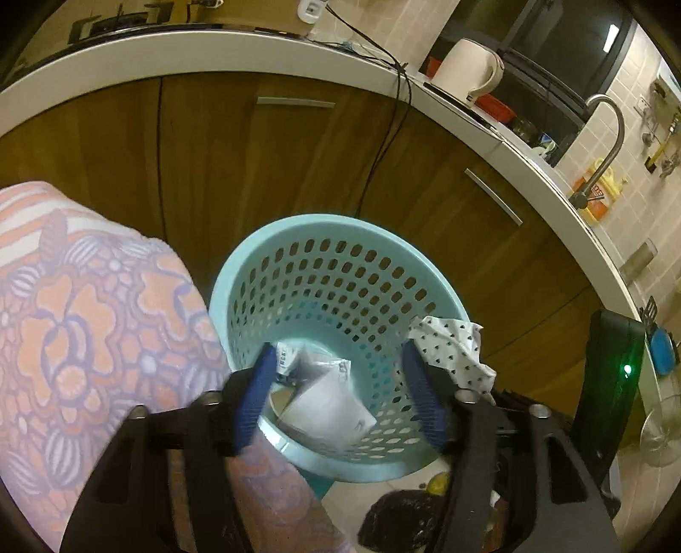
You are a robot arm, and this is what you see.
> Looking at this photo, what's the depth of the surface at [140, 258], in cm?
Maybe 13.1 cm.
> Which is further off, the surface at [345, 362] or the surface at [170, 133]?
The surface at [345, 362] is farther.
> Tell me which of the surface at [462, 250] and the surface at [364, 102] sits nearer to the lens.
The surface at [364, 102].
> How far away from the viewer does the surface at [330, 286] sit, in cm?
Around 37.1 cm.
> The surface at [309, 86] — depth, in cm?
Depth: 30.7 cm.
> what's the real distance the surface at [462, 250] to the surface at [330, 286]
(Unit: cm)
Estimated: 29.5 cm.
